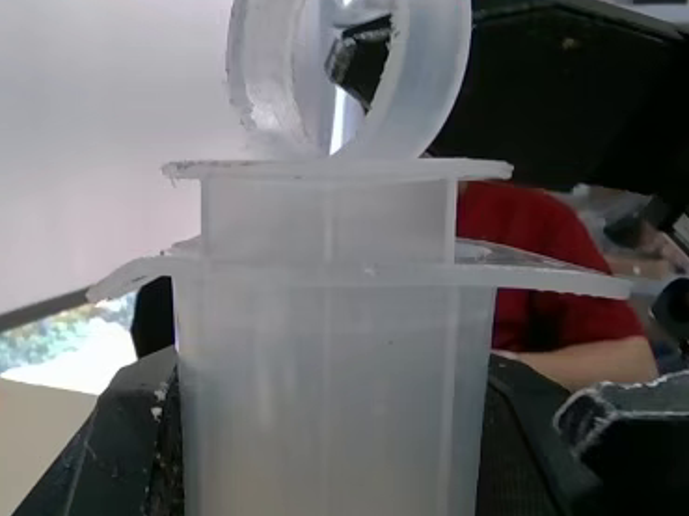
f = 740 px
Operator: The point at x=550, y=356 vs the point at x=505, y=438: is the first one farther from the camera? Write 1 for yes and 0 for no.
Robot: 1
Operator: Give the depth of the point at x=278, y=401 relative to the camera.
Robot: 0.077 m
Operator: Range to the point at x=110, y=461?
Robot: 0.069 m
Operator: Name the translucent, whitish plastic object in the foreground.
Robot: A large plastic syringe
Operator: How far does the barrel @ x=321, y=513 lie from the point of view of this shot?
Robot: 0.078 m
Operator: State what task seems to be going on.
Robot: The gripper seems to be holding or handling a plastic syringe.
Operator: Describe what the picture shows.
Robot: A translucent plastic syringe with a ring on top of its plunger is seen close up between dark gripper fingers, with a person in a red shirt in the background.
